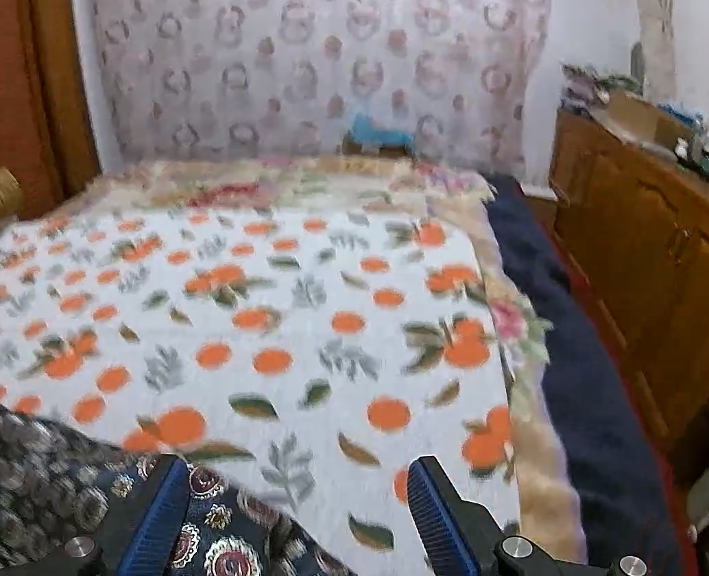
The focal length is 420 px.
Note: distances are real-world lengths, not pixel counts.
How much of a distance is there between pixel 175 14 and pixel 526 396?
2124mm

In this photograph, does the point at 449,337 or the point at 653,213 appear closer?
the point at 449,337

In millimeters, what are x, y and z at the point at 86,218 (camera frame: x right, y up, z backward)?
(-280, 86, -392)

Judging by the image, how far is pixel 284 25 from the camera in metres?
1.688

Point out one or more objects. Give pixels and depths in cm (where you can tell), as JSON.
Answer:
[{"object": "wooden cabinet", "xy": [664, 258]}, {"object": "white cover", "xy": [267, 334], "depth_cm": 23.7}]

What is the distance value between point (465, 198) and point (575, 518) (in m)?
0.928

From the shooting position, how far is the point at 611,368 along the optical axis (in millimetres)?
587

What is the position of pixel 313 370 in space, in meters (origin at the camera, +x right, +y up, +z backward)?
(-0.021, -0.042, -0.214)

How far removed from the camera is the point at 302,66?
70.56 inches

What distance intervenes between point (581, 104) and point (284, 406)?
1967 millimetres

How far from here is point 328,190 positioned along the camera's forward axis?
114.2cm

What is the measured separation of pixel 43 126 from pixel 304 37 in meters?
1.180

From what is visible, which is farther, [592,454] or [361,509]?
[592,454]

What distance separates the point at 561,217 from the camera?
72.00 inches

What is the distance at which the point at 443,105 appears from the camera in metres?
1.824

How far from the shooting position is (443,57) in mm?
1710

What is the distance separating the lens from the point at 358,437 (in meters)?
0.179

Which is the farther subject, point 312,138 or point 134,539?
point 312,138
